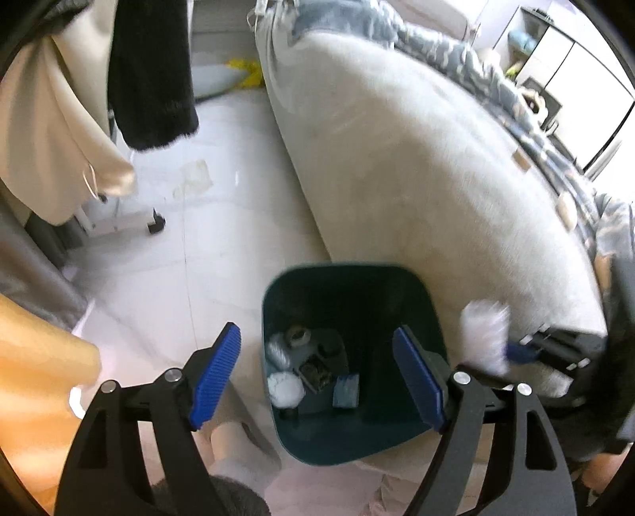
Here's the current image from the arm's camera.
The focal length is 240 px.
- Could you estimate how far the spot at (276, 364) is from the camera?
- 46.0 centimeters
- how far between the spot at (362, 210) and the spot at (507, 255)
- 23.6 centimeters
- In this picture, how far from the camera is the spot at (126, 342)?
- 39.7 centimeters
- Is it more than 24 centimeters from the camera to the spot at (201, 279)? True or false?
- true
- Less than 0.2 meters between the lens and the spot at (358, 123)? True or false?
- false
